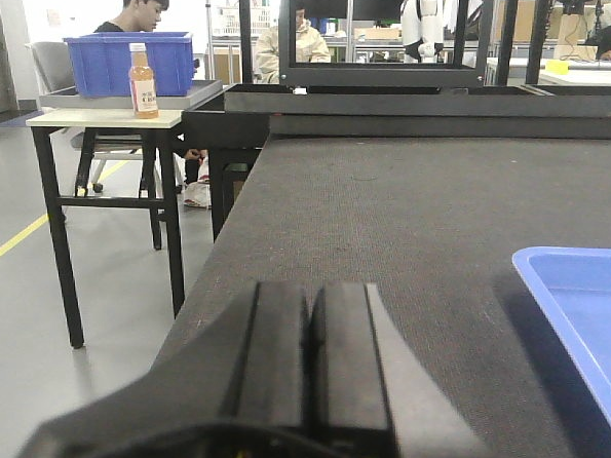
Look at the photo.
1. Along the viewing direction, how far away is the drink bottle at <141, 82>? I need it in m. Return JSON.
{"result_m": 1.269}
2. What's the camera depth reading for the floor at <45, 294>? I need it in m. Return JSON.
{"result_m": 1.817}
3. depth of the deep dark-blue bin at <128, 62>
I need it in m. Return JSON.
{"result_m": 1.367}
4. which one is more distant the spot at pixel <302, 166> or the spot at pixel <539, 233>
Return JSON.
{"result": "spot at pixel <302, 166>"}
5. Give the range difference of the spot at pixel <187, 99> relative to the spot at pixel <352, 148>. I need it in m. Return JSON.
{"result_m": 0.476}
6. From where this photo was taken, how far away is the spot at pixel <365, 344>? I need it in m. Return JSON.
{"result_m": 0.091}
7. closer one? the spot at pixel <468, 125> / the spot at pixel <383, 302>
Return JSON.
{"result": "spot at pixel <383, 302>"}
